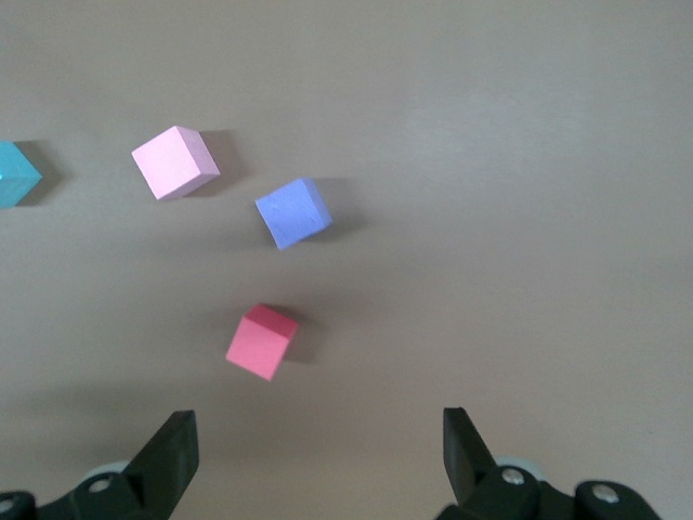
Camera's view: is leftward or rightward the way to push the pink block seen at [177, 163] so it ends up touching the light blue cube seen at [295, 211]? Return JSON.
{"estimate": "rightward"}
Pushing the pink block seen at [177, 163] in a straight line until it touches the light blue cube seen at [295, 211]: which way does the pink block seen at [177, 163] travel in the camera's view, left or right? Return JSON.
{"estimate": "right"}
